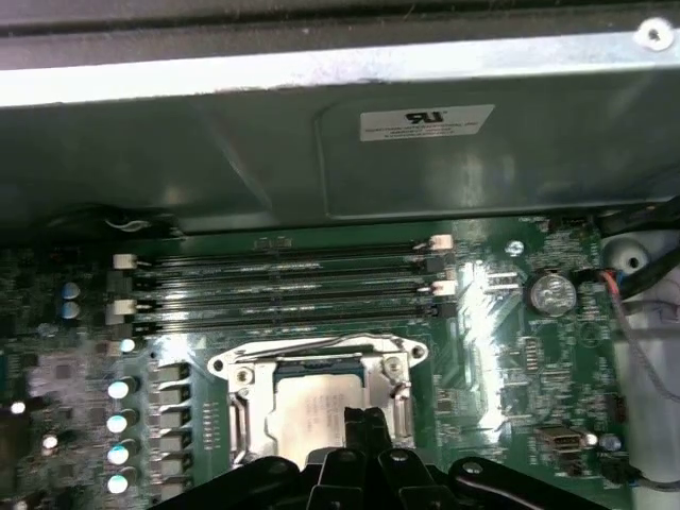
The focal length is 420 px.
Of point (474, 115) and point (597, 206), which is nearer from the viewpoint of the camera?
point (474, 115)

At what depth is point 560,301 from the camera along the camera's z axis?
0.20 m

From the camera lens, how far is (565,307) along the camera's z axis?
0.20m

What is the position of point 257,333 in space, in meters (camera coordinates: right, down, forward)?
(-0.039, 0.035, 0.200)

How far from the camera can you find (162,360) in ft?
0.65

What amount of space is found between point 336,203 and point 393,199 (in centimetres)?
2.4

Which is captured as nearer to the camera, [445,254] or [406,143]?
[406,143]

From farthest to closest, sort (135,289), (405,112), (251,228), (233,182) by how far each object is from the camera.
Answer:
(251,228)
(135,289)
(233,182)
(405,112)

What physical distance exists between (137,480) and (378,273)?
14.8 centimetres

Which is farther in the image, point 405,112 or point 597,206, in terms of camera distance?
point 597,206

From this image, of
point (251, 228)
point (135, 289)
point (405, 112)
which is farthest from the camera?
point (251, 228)

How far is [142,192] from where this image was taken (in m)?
0.15

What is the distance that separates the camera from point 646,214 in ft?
0.58

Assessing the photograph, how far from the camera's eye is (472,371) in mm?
200

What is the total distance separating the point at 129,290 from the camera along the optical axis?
184 mm

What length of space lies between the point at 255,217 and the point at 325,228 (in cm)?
3.4

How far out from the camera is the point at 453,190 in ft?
0.54

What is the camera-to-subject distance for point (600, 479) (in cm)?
19.5

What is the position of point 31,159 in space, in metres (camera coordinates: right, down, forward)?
(-0.085, -0.027, 0.114)

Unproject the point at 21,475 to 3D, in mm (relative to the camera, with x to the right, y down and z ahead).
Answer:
(-148, 100, 193)

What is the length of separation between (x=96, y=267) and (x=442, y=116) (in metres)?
0.18

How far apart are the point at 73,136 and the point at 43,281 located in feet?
0.45

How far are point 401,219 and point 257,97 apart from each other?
14.9 cm
